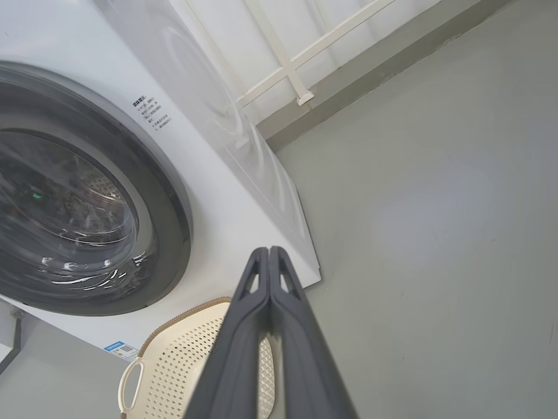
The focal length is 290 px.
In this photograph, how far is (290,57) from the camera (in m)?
1.13

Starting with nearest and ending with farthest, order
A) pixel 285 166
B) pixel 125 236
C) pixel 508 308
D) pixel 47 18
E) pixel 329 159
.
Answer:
pixel 47 18, pixel 508 308, pixel 125 236, pixel 329 159, pixel 285 166

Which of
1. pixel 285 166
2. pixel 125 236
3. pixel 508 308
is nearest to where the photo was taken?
pixel 508 308

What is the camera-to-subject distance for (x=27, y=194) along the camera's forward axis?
45.3 cm

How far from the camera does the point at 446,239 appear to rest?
1.789 ft

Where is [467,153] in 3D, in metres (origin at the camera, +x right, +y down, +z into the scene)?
(0.422, -0.125, 0.661)

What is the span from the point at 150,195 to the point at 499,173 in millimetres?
646

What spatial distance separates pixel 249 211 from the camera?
48.2 cm

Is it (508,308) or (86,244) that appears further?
(86,244)

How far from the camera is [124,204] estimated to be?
18.27 inches

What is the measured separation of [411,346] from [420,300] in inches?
3.11

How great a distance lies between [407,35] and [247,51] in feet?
2.07

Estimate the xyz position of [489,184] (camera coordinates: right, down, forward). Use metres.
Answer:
(0.411, -0.049, 0.575)

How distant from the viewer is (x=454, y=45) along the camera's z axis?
1047mm

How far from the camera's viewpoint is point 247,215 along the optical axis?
48.6cm

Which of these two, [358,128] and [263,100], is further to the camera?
[263,100]

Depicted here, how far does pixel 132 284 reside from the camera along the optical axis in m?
0.51

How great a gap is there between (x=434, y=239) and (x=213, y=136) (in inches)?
17.63

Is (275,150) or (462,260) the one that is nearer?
(462,260)

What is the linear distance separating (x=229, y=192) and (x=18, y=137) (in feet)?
1.02

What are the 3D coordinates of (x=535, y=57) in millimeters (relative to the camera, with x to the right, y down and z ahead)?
(672, -398, 755)

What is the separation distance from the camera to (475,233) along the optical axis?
0.52 m

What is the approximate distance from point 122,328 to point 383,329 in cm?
56.8
